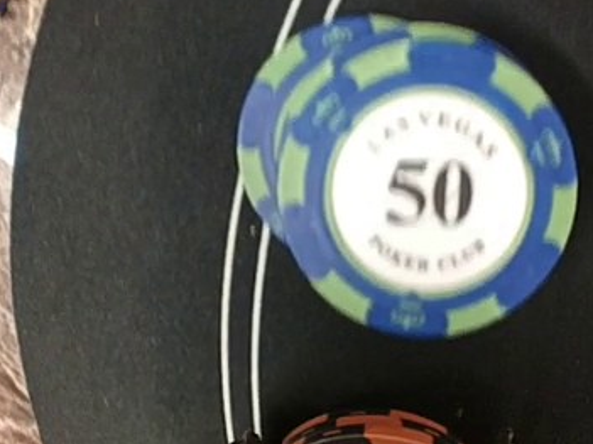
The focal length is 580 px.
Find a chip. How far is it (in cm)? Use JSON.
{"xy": [429, 169], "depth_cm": 7.3}
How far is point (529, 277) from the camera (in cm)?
7.6
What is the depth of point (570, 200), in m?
0.074
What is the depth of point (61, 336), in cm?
9.8
